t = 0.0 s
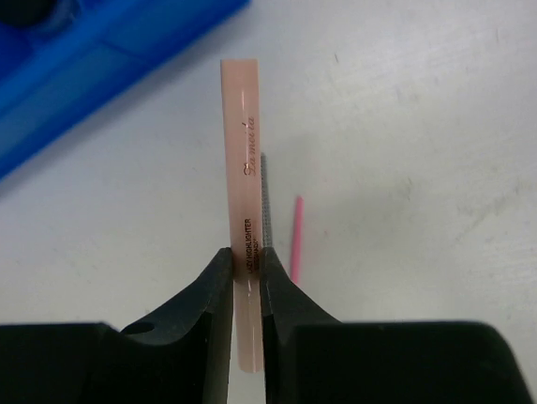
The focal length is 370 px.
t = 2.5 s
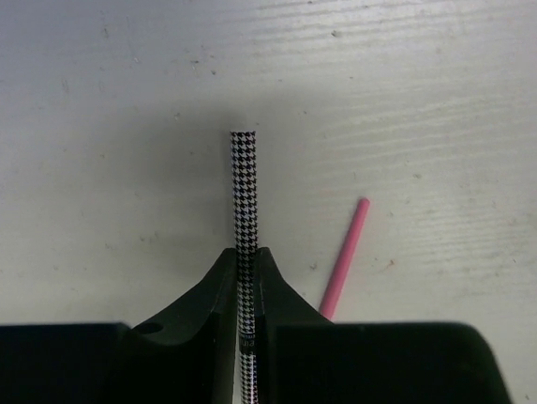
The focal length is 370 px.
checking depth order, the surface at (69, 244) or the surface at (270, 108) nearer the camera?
The surface at (270, 108)

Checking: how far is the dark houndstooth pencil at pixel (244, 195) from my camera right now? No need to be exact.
Around 15 centimetres

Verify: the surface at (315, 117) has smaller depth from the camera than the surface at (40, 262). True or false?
True

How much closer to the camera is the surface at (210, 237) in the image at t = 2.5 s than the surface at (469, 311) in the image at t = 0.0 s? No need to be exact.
9 centimetres

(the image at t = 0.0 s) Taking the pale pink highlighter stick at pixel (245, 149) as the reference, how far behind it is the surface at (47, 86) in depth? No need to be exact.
Around 8 centimetres

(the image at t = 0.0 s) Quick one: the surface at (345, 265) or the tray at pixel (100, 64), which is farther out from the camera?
The surface at (345, 265)

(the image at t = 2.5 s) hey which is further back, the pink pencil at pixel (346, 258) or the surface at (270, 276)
The pink pencil at pixel (346, 258)

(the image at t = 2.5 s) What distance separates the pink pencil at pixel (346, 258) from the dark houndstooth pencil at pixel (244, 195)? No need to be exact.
Around 5 centimetres

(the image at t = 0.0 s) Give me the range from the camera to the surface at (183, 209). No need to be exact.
Around 28 centimetres

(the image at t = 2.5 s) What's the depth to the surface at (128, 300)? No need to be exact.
Around 17 centimetres

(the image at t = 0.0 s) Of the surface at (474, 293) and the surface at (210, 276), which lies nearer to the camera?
The surface at (210, 276)

